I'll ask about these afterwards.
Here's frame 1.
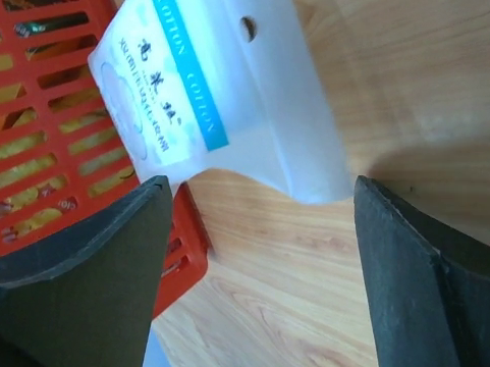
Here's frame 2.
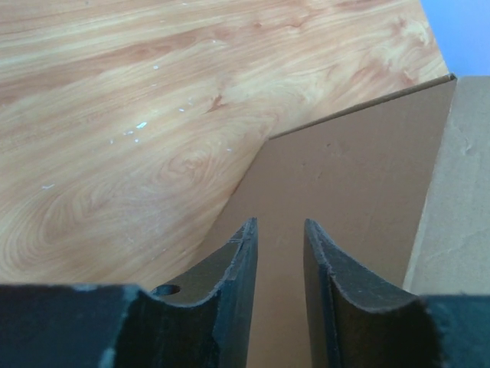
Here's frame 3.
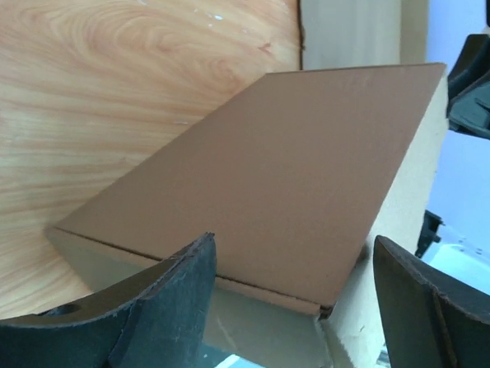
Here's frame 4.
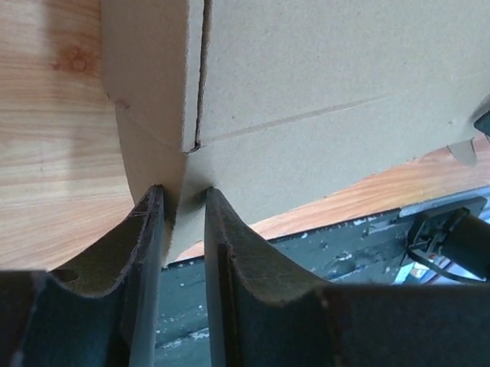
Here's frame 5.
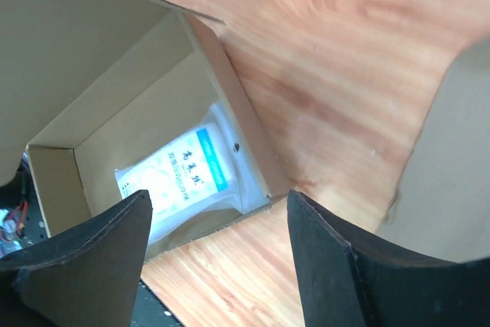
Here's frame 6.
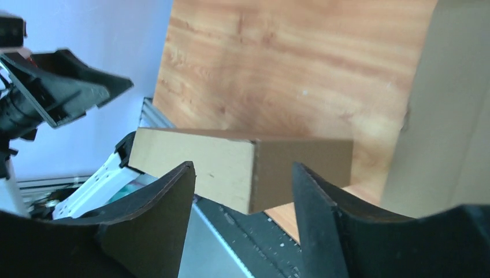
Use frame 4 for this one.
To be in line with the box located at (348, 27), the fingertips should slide 2 inches to the right.
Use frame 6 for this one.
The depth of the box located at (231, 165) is 8 inches.
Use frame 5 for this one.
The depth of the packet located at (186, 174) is 11 inches.
